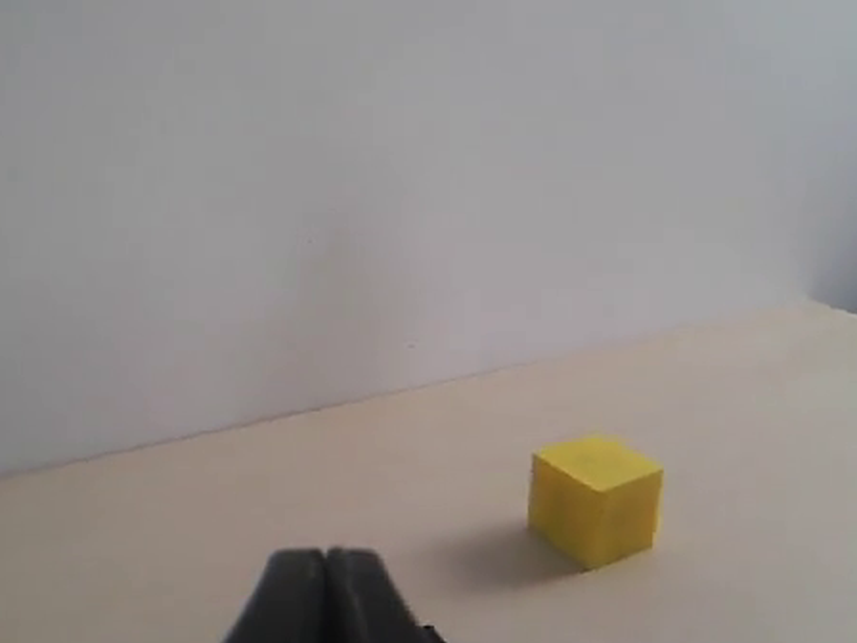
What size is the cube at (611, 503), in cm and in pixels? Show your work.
Real size: about 8.5 cm
Edges: (528, 503), (660, 503)
Apparent size = 660 - 528 = 132 px
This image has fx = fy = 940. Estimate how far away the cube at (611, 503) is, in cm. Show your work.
Depth = focal length * real size / apparent size = 940 * 8.5 / 132 = 60.5 cm
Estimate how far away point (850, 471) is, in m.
0.74
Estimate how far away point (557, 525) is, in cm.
63.7
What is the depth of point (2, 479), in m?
0.72
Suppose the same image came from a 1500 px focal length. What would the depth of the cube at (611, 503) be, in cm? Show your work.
Depth = focal length * real size / apparent size = 1500 * 8.5 / 132 = 96.6 cm
